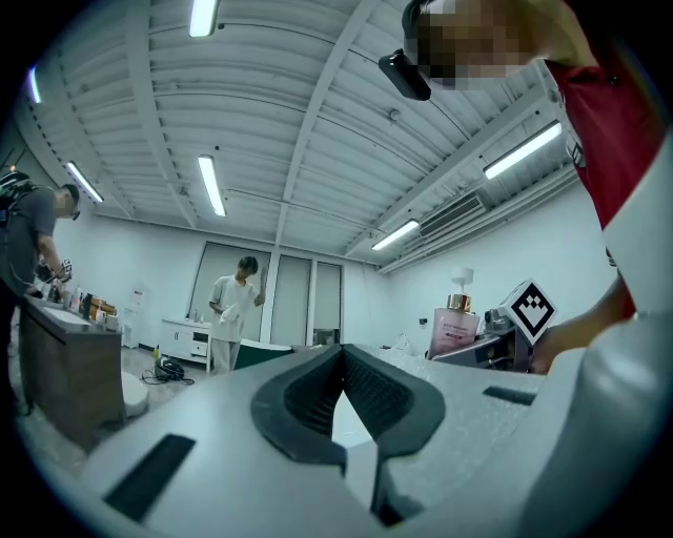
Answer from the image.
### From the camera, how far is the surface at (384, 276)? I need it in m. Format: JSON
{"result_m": 5.04}

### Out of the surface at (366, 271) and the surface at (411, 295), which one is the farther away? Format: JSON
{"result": "surface at (366, 271)"}

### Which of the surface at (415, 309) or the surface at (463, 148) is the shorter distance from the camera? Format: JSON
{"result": "surface at (463, 148)"}

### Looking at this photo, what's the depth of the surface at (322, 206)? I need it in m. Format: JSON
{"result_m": 2.77}

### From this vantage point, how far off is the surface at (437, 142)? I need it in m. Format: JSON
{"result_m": 1.47}

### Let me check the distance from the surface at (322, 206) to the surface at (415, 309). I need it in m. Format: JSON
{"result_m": 3.41}

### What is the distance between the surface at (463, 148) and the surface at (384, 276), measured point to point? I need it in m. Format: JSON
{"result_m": 4.06}

